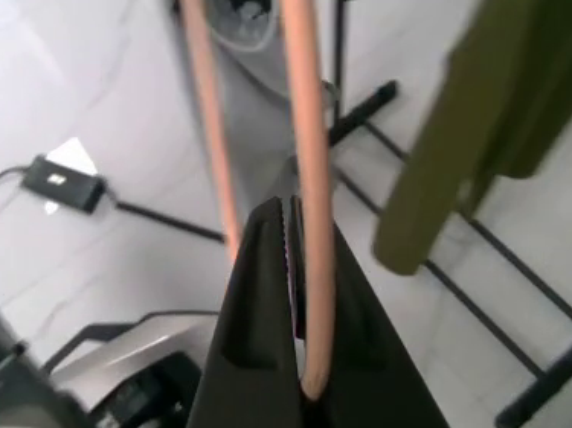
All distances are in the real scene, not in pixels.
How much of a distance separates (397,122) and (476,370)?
630 millimetres

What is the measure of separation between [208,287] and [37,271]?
45.0 cm

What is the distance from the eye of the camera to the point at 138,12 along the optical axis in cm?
149.9

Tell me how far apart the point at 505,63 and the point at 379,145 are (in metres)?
0.81

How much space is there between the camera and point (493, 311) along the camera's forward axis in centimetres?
111.9

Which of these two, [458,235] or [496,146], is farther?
[458,235]

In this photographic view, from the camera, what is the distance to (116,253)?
1214 millimetres

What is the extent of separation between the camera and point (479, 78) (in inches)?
19.34

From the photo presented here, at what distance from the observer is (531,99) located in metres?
0.59

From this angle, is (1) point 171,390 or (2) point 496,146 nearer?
(2) point 496,146

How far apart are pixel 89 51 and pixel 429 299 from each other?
3.922 ft

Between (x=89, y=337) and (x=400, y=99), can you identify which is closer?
(x=89, y=337)

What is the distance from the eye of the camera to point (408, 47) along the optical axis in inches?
54.55

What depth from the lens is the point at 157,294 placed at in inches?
45.99

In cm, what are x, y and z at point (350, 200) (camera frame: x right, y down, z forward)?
(15.4, -3.4, 123.9)

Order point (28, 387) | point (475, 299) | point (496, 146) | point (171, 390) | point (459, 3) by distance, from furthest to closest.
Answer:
point (459, 3) > point (475, 299) > point (171, 390) > point (496, 146) > point (28, 387)

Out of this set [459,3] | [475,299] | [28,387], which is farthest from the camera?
[459,3]

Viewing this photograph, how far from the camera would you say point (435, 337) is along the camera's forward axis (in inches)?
43.81

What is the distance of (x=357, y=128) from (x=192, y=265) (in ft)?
1.81

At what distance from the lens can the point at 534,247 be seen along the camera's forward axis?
116.5cm

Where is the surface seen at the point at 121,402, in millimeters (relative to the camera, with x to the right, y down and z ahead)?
(-301, 345, 861)

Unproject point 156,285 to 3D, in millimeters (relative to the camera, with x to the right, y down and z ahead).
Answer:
(-320, 175, 1178)

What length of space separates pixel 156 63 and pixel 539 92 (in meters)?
1.12
